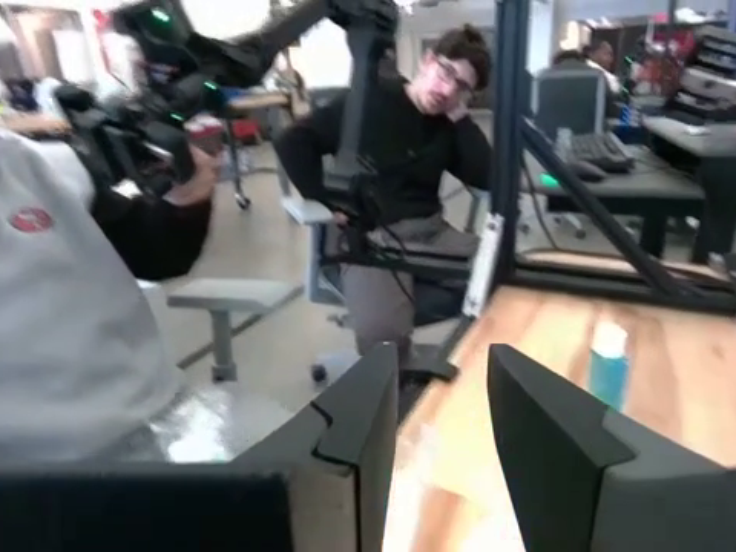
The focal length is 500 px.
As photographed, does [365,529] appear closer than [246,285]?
Yes

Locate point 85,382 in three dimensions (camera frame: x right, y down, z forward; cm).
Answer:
(-36.4, 13.8, 66.0)

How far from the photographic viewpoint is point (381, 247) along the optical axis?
847mm

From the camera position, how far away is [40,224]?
639mm

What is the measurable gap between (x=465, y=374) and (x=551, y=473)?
0.473m

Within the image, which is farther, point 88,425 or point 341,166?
point 341,166

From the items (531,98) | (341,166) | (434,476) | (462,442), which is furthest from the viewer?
(341,166)

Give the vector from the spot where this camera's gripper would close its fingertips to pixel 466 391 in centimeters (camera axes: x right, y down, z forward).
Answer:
(8.4, 9.8, 39.2)

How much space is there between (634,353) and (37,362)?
69.9 centimetres

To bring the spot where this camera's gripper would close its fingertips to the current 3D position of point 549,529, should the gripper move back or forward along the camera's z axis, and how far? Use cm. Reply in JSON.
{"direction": "back", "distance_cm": 3.7}

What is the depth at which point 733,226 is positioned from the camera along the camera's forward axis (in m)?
0.944

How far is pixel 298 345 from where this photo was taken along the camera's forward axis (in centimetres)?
234.6

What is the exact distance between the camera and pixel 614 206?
102.5 cm

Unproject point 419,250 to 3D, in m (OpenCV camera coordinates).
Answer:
(0.088, -0.043, 0.842)

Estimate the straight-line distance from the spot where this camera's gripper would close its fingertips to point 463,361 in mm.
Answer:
460

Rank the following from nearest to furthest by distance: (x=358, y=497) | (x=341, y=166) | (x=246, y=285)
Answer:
(x=358, y=497)
(x=341, y=166)
(x=246, y=285)

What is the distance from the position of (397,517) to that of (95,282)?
52.7 centimetres

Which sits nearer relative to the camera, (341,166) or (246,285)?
(341,166)

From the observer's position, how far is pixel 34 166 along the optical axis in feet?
2.145

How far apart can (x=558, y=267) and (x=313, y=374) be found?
149.0cm

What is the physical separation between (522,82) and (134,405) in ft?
2.245

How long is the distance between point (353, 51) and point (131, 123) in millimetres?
348

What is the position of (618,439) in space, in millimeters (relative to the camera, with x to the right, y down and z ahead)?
(32, 21, 62)

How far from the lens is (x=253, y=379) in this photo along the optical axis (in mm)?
2112

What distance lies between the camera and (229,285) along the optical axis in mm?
965

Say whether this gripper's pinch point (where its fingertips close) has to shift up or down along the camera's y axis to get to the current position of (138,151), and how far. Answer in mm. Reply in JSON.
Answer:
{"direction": "up", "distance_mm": 149}

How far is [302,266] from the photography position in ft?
10.889
